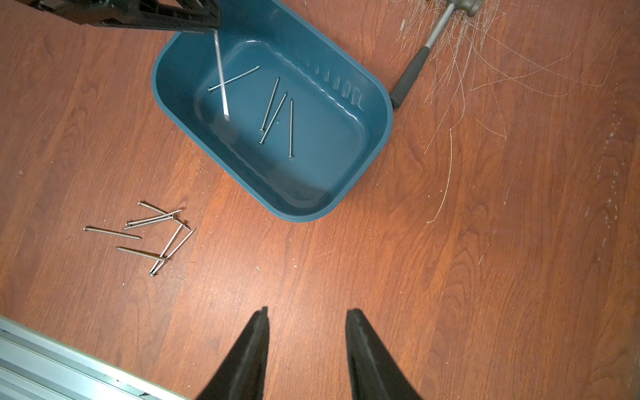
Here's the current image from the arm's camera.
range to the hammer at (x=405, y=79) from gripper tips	28.4 centimeters
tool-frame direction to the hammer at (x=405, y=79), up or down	Up
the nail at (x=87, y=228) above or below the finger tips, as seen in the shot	Above
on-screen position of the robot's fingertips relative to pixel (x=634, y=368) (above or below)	Above
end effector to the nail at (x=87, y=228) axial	17.2 centimeters
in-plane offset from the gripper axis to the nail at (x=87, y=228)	Left: 28.5 centimeters; down: 7.0 centimeters
